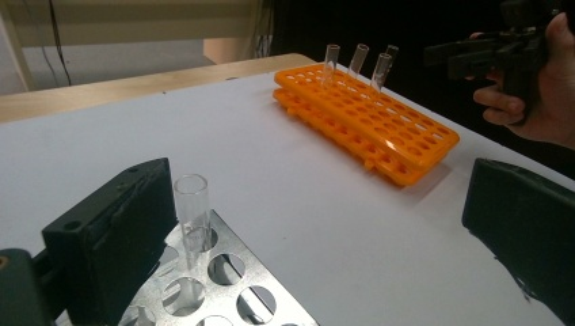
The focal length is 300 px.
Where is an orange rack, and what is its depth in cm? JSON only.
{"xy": [400, 141], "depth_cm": 34.3}
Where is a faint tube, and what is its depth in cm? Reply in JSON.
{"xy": [362, 49], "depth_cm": 36.7}
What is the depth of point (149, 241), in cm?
7.8
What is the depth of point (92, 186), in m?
0.265
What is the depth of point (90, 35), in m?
1.294
